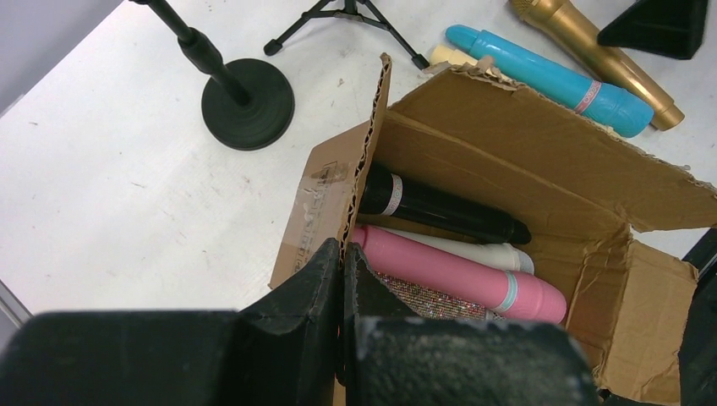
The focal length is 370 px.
Camera distance of the box at pixel <524, 152> in m? It may not be in the frame, in which case answer "null". 0.208m
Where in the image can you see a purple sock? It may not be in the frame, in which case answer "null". null
What's the camera's distance to the point at <232, 227> in m? 0.426m
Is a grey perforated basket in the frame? nope
Guess how far the point at <689, 74> is from the lens. Measure in m. 0.419m
